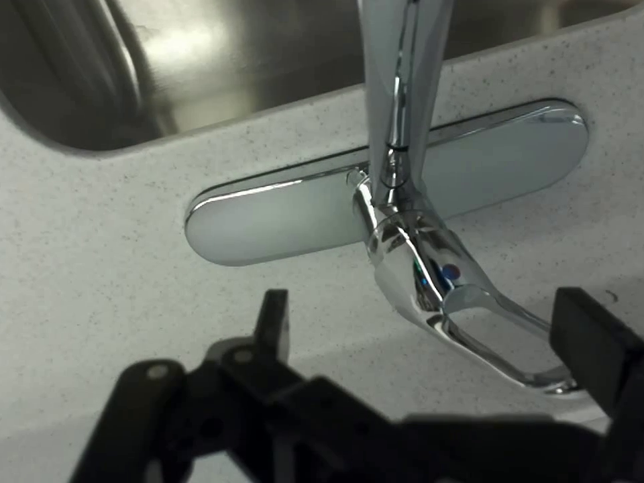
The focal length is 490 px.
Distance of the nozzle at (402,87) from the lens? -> Somewhere near 16.6 cm.
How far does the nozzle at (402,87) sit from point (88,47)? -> The distance is about 29.4 cm.
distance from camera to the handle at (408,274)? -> It's 24.2 cm away.
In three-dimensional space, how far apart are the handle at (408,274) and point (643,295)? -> Approximately 27.6 cm.
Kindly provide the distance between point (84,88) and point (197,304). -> I get 17.8 cm.
